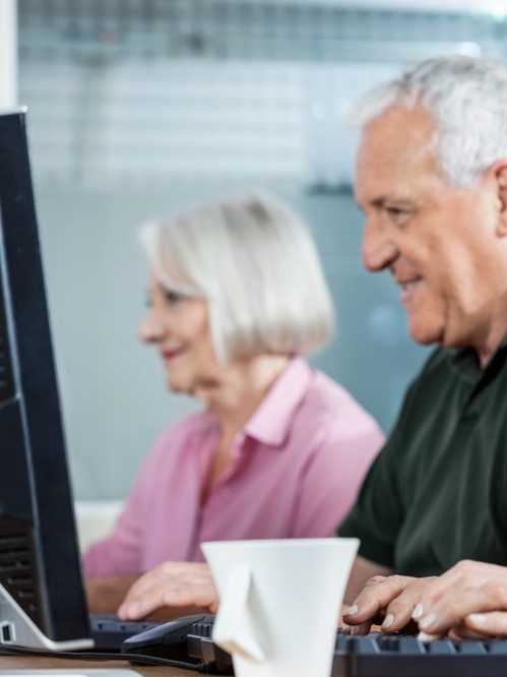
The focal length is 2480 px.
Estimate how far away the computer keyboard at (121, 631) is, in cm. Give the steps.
Edge pixels: (90, 620), (157, 624)
Physical size ≈ 4.8 cm
Apparent size = sqrt((157 - 90)^2 + (624 - 620)^2) = 67 px
Depth = focal length * physical size / apparent size = 2480 * 4.8 / 67 = 177.7 cm
